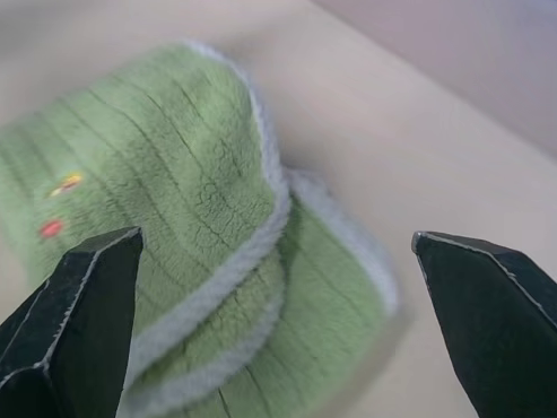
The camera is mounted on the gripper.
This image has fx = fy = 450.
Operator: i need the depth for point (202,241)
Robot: ~163 millimetres
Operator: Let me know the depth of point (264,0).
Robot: ~308 millimetres
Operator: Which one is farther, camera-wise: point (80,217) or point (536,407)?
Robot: point (80,217)
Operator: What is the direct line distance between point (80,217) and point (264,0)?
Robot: ~222 millimetres
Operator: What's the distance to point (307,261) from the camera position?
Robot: ~176 millimetres
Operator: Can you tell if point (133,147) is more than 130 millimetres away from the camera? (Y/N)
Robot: Y
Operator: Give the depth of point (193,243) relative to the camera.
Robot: ~162 millimetres
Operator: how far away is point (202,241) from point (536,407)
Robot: ~116 millimetres
